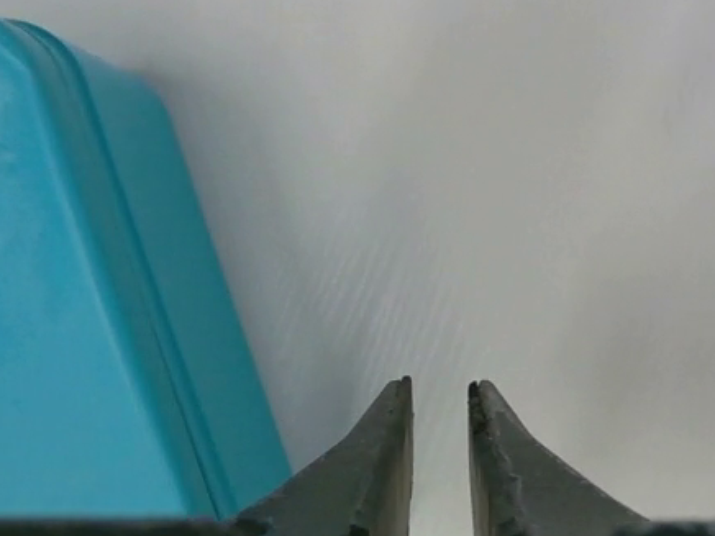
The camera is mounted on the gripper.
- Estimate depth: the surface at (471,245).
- roughly 231 mm
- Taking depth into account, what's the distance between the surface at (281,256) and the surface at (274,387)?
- roughly 44 mm
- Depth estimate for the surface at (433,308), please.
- roughly 233 mm
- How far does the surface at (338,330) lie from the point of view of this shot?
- roughly 238 mm
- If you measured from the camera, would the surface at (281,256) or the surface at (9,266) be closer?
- the surface at (9,266)
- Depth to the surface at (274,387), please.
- roughly 242 mm
